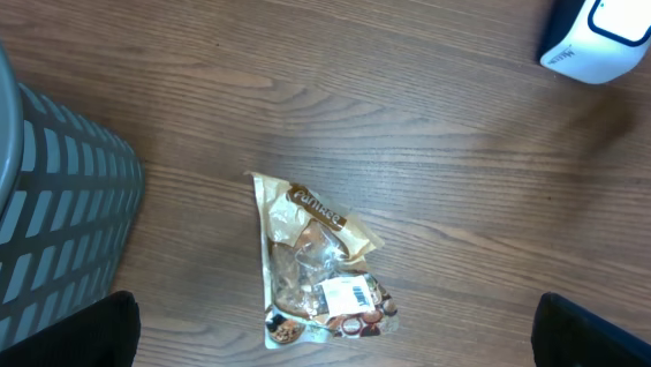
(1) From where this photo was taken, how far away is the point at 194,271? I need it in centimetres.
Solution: Approx. 41.7 centimetres.
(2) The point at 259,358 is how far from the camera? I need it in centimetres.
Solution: Approx. 42.1 centimetres.
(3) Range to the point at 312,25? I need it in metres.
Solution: Approx. 0.431 metres.
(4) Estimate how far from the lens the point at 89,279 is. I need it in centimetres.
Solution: Approx. 32.3 centimetres.
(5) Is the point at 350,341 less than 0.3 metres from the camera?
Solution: Nope.
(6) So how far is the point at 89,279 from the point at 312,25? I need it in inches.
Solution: Approx. 13.5 inches.
